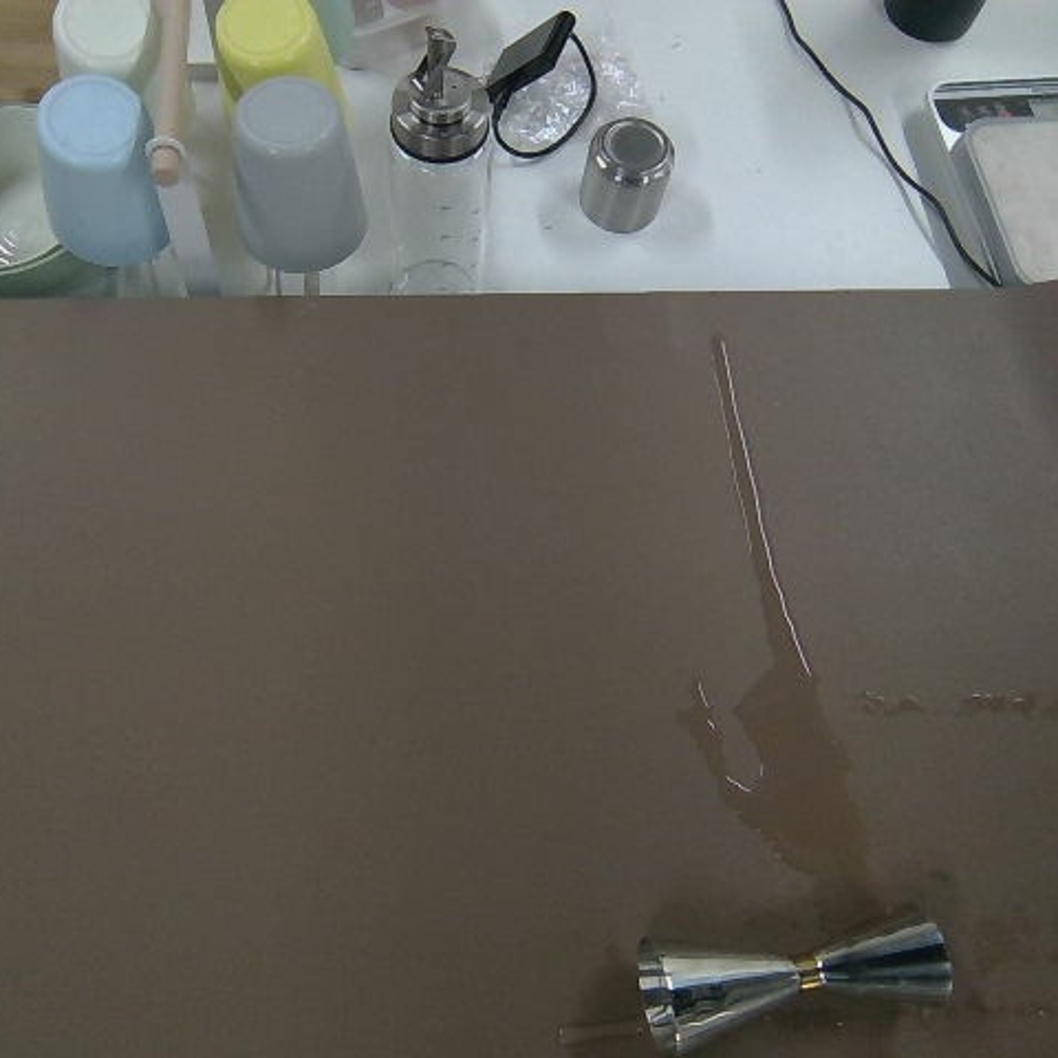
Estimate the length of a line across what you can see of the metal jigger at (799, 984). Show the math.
Actual span ≈ 12.6 cm
Edges: (645, 999), (950, 971)
Span in pixels = √((950 − 645)² + (999 − 971)²) = 306 px
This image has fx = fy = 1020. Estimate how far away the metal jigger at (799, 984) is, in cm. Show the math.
Depth = focal length × actual span / span in pixels = 1020 × 12.6 / 306 = 42.0 cm
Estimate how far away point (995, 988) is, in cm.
44.3
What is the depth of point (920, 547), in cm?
51.7
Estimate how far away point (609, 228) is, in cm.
70.4
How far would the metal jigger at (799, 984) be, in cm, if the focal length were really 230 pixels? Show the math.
Depth = focal length × actual span / span in pixels = 230 × 12.6 / 306 = 9.5 cm
